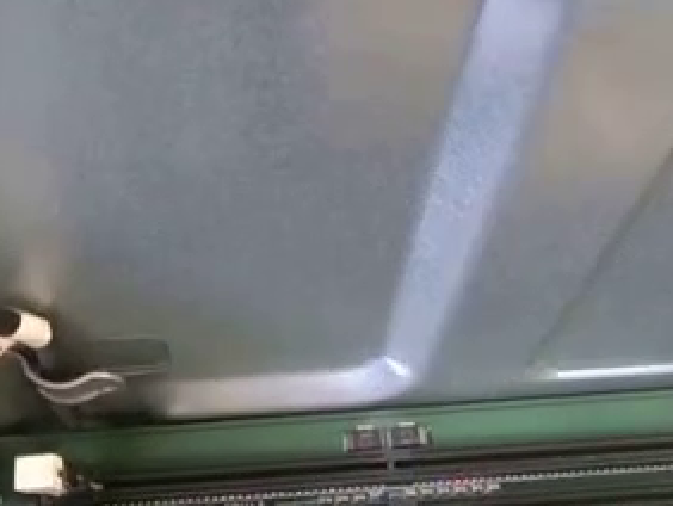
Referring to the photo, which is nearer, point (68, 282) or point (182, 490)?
point (68, 282)

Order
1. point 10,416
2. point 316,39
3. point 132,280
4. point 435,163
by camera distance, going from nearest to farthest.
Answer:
point 316,39
point 435,163
point 132,280
point 10,416

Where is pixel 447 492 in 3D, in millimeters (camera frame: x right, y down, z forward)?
(22, 48, 187)

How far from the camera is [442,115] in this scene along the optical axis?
114 millimetres

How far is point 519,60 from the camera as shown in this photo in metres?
0.104

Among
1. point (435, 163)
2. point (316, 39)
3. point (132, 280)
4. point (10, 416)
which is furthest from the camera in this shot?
point (10, 416)

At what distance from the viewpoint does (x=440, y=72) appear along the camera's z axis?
107 mm

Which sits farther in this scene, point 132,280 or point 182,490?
point 182,490

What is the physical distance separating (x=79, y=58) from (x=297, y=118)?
0.026m

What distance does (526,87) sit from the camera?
0.107 meters

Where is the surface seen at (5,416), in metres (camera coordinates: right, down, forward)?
(-0.066, 0.033, 0.182)

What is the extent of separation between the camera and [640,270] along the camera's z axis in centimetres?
15.2

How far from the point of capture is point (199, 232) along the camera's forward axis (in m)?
0.134

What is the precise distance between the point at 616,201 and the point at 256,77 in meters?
0.054

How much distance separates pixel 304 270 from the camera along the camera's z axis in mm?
148

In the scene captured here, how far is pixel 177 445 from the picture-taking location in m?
0.188

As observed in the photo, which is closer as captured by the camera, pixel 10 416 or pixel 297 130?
pixel 297 130

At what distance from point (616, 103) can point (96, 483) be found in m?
0.122

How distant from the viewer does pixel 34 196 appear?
120 mm

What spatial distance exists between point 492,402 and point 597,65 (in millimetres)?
106

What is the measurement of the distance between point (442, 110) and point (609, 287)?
0.186ft

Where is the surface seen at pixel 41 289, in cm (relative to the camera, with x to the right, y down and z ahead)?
(-4.6, 0.6, 14.3)
